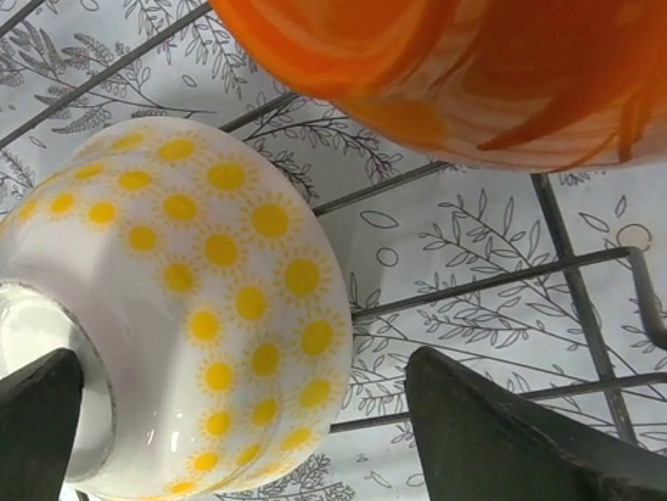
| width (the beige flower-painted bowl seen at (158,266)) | 0.10 m |
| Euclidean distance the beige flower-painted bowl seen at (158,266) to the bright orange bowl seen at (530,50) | 0.09 m |
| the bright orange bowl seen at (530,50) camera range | 0.07 m |
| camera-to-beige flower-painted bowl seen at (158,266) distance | 0.14 m |
